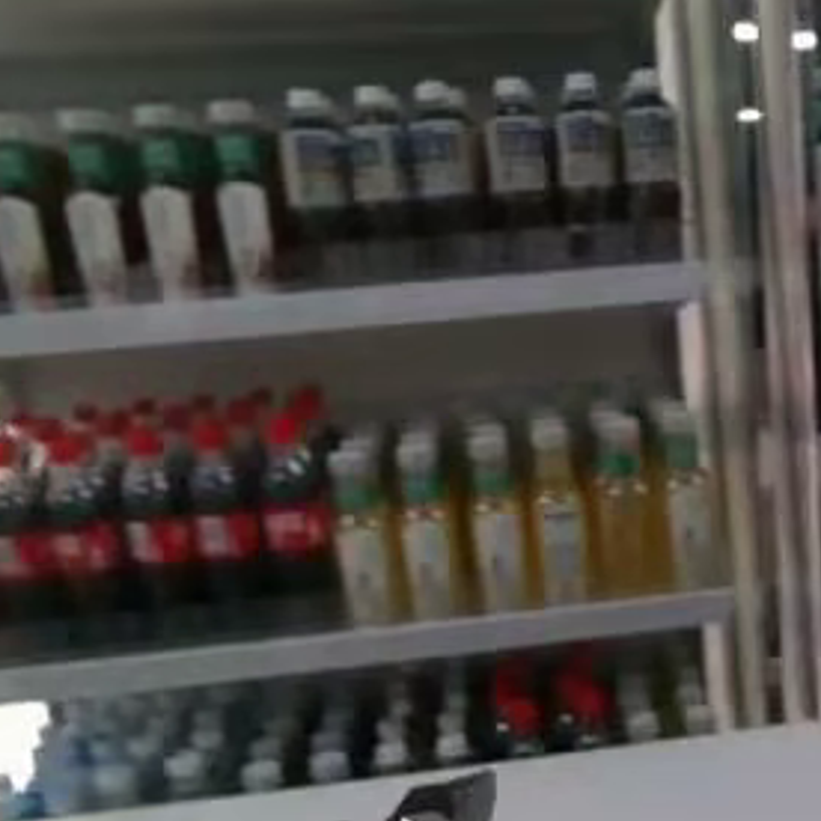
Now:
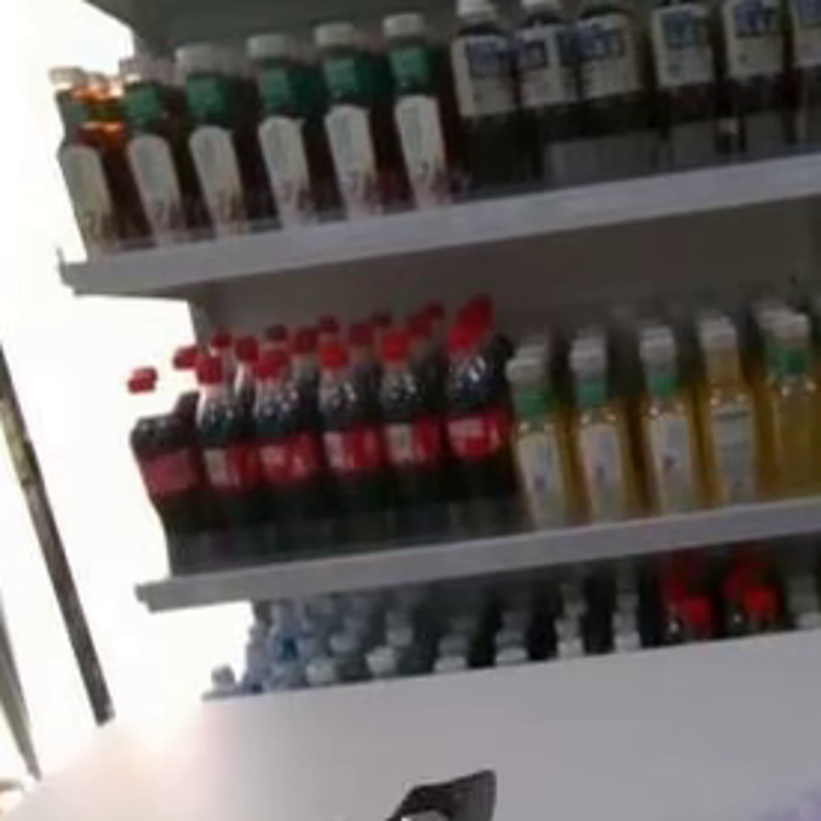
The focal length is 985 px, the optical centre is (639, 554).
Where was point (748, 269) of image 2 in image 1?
[584, 370]
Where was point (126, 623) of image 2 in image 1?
out of view
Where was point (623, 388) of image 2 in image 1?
[452, 484]
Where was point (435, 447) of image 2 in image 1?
[251, 540]
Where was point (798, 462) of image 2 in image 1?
[629, 562]
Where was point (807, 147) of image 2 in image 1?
[639, 257]
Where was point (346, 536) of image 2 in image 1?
[148, 633]
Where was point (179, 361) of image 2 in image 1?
out of view
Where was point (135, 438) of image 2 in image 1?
out of view
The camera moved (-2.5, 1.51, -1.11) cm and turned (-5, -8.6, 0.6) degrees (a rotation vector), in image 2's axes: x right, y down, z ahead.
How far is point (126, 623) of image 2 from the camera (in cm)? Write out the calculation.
Match in image 1: out of view, so can't triangulate
Depth by eye ≈ 183.9 cm
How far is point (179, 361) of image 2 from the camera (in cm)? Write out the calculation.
Match in image 1: out of view, so can't triangulate
Depth by eye ≈ 117.2 cm
